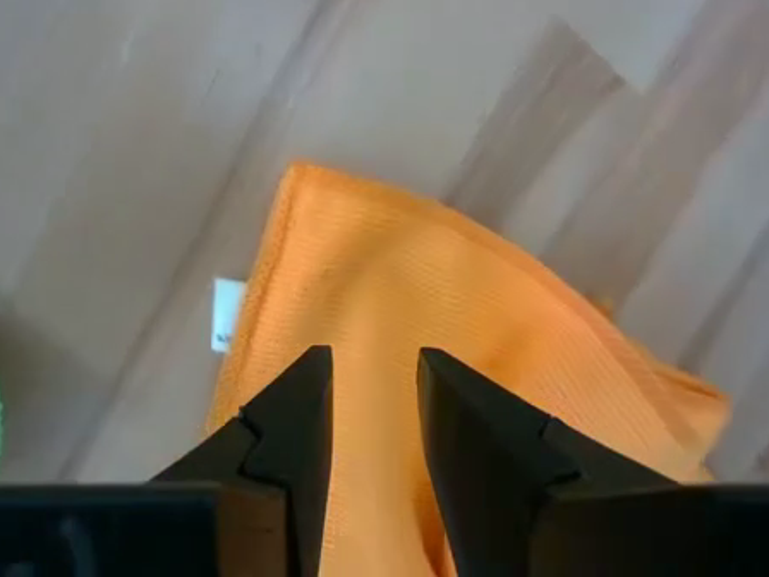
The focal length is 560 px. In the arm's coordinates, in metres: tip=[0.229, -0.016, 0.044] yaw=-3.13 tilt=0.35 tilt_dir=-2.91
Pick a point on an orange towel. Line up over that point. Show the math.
Orange towel: pixel (383, 279)
Spot straight below the gripper: (314, 307)
Offset right in the picture ≈ 0.020 m
Offset up in the picture ≈ 0.006 m
Picture right, in the arm's axes = (cos(yaw), sin(yaw)) = (cos(-3.13), sin(-3.13)) = (-1.000, -0.012)
Picture up, in the arm's axes = (-sin(yaw), cos(yaw)) = (0.012, -1.000)
Move = offset right × picture right + offset up × picture up = 0.020 × (-1.000, -0.012) + 0.006 × (0.012, -1.000) = (-0.020, -0.006) m
Target = tip + move = (0.229, -0.016) + (-0.020, -0.006) = (0.209, -0.022) m
Length of the move = √((-0.020)² + (-0.006)²) = 0.021 m
Already lined up (within 0.02 m)? 0.021 ≥ 0.02, so no
